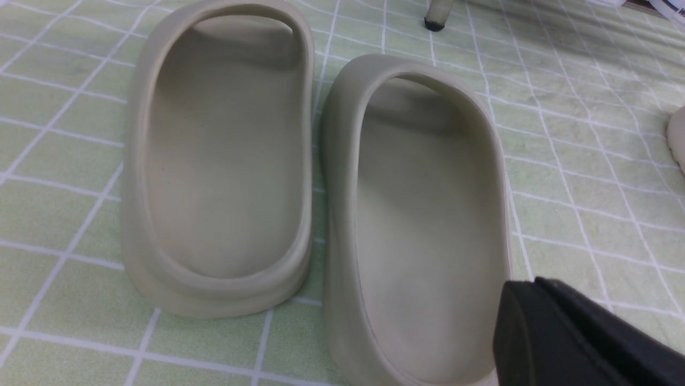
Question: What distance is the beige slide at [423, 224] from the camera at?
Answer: ~260 millimetres.

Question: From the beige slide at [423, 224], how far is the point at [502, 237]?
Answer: ~41 millimetres.

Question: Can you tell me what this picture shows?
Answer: Two beige slipper-like items with raised rims sit side by side on a green tiled floor, with a dark gripper tip at the lower right.

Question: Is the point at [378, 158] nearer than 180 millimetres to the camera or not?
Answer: No.

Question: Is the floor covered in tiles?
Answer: Yes, it is tiled.

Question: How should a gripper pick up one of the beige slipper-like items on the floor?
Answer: Pinch its raised rim and lift.

